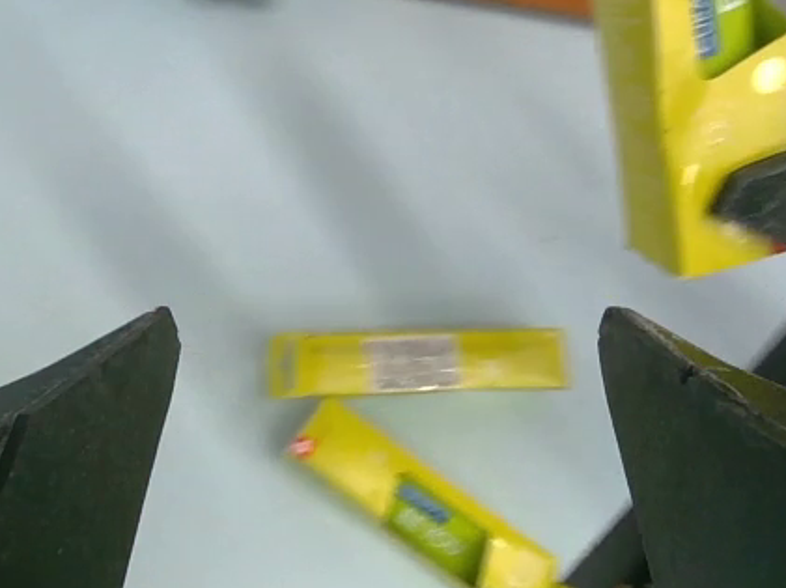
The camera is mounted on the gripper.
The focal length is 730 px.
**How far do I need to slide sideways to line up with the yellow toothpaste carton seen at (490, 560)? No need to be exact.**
2 inches to the right

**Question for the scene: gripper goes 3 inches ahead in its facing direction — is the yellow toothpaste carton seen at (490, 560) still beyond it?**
No

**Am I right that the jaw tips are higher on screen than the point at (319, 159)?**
No

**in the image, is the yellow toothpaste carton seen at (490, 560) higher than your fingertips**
No

